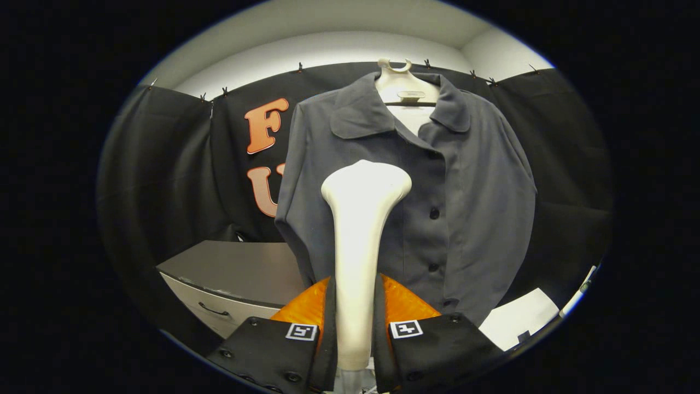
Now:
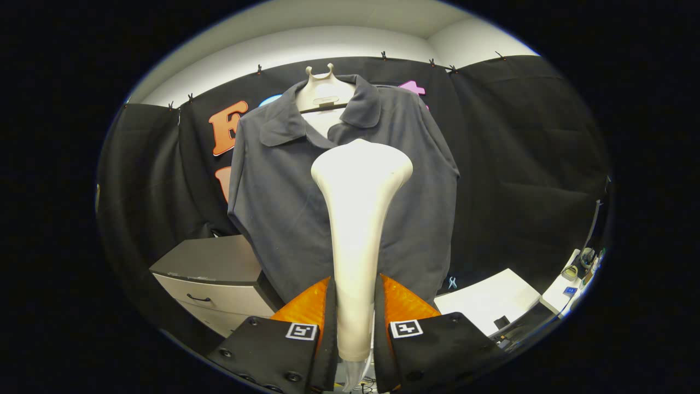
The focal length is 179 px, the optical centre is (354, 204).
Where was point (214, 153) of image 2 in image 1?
[248, 151]
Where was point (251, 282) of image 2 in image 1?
hidden
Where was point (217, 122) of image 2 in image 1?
[254, 119]
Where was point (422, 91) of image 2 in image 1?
hidden
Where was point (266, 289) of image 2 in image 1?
hidden
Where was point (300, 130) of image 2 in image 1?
[387, 123]
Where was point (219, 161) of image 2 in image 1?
[253, 160]
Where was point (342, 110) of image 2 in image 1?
[431, 109]
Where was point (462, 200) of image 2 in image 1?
hidden
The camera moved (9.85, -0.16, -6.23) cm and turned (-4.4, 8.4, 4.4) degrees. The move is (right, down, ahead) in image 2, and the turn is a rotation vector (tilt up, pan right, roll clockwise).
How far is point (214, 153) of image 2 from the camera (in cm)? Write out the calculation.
Match in image 1: (248, 151)
Lens distortion: too large to triangulate
Depth ≈ 82.2 cm
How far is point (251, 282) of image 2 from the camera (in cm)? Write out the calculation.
Match in image 1: hidden, so can't triangulate
Depth ≈ 31.0 cm
